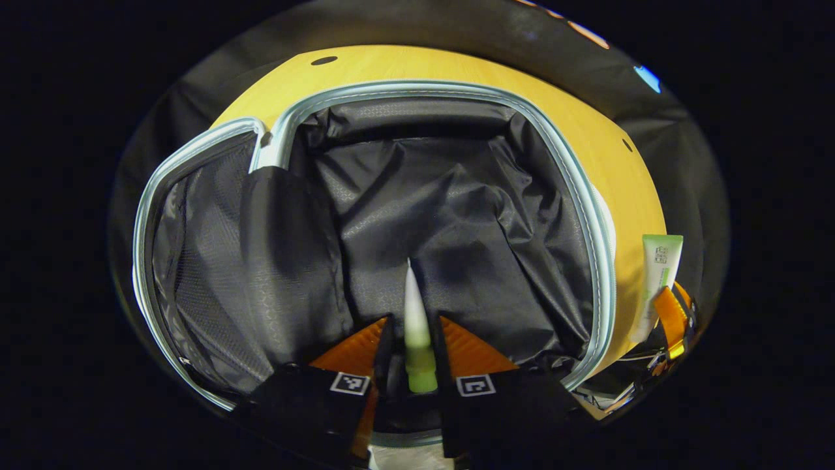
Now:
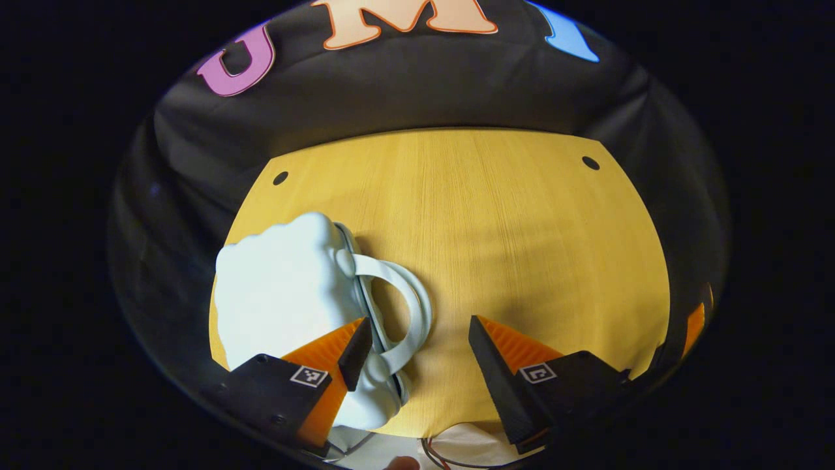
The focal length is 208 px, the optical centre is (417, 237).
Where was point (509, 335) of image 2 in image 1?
on the gripper
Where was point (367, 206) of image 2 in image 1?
hidden
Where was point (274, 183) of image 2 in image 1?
[313, 64]
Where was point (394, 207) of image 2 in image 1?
hidden
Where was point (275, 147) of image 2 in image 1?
[318, 34]
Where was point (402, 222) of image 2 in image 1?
hidden
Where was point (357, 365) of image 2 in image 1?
on the gripper
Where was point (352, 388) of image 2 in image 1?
on the gripper
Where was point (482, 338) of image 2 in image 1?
on the gripper
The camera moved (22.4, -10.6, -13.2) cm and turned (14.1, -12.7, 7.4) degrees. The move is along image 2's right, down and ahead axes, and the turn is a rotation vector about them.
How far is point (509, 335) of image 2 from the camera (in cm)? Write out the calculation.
In image 1: it moves with the camera, so can't triangulate
Depth by eye ~ 11.4 cm
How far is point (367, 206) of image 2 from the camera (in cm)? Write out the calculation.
In image 1: hidden, so can't triangulate
Depth by eye ~ 39.3 cm
